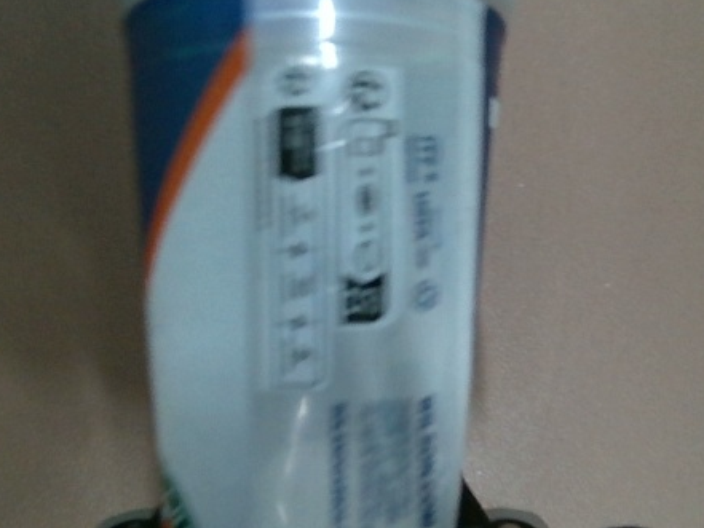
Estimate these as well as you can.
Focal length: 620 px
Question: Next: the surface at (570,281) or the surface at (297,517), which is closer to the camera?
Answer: The surface at (297,517).

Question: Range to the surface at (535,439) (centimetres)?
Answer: 16.8 cm.

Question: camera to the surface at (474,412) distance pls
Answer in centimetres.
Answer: 17.1 cm.

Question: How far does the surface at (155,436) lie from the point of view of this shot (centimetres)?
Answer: 16.8 cm.

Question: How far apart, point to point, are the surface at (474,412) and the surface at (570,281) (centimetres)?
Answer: 4.4 cm.

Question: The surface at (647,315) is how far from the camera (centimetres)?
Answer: 16.8 cm.

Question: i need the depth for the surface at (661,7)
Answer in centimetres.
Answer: 16.1 cm.

